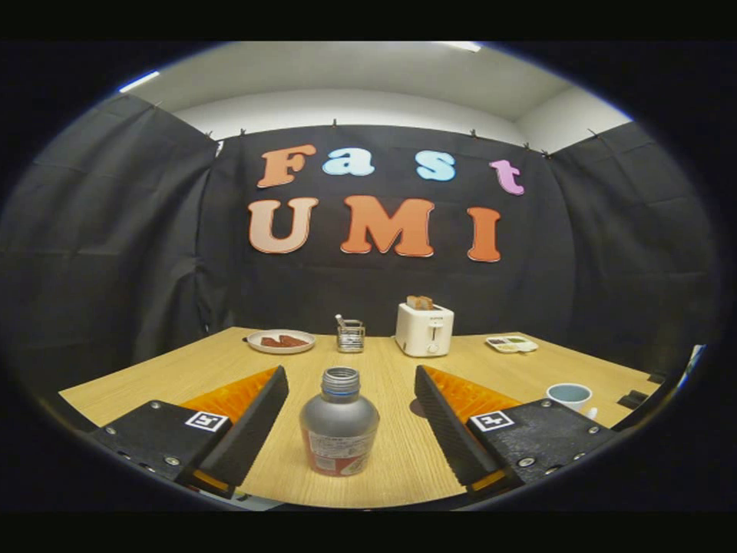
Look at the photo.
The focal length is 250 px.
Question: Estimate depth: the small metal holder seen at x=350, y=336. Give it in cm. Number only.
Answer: 68.2

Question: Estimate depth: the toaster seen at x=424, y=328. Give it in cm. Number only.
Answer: 67.0

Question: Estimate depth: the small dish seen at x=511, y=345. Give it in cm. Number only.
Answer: 73.8

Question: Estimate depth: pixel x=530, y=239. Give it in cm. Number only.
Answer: 101.2

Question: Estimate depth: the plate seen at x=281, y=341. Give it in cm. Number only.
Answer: 69.8

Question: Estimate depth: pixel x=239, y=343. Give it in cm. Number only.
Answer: 67.1

